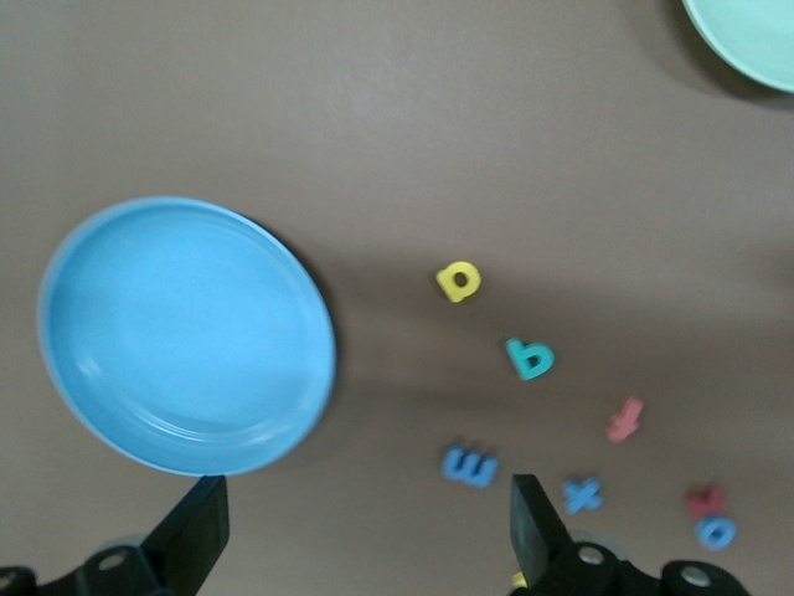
Prompt: How far across, left or right, is the blue plate at pixel (186,332) from the jaws?
Response: 143 millimetres to the left

Prompt: Along the gripper's pointing direction, how far is the fingertip plane from the blue plate at pixel (186,332)?
Response: approximately 180 millimetres

Prompt: What's the vertical misalignment between the gripper heading and the blue plate at pixel (186,332), seen in the wrist cam?
Response: 26 millimetres up

